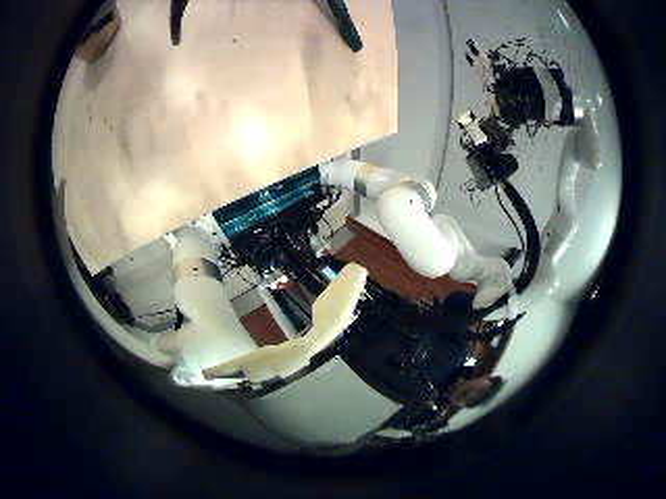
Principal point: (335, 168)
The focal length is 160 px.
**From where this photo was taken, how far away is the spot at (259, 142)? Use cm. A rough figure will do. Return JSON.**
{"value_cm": 30}

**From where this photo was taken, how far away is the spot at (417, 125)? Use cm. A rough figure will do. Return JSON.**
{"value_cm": 103}

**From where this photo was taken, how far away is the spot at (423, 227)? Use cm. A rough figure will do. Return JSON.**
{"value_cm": 23}

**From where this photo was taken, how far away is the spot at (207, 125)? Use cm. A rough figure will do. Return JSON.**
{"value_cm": 22}

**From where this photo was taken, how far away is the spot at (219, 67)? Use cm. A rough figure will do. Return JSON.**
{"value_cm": 20}

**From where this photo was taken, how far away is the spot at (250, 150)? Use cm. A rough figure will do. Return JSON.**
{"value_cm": 29}

